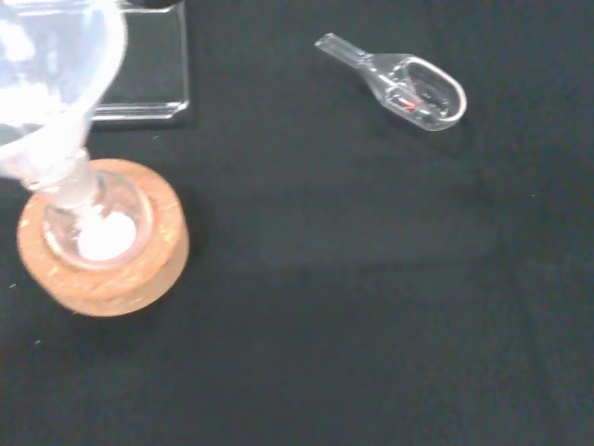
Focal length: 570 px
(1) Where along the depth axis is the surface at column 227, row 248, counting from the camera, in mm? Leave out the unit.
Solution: 318
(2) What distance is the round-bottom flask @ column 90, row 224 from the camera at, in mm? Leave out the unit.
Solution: 271
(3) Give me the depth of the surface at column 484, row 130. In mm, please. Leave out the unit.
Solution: 371
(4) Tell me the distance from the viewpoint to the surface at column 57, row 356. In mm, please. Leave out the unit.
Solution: 283
